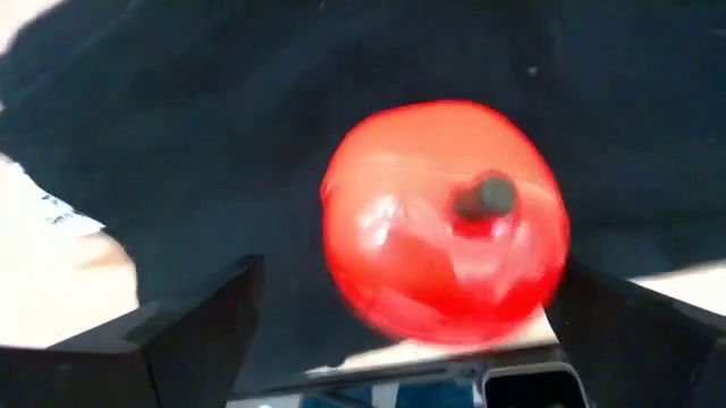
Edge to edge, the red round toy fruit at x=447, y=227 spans 0.05m.
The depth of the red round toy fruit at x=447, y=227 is 0.07m.
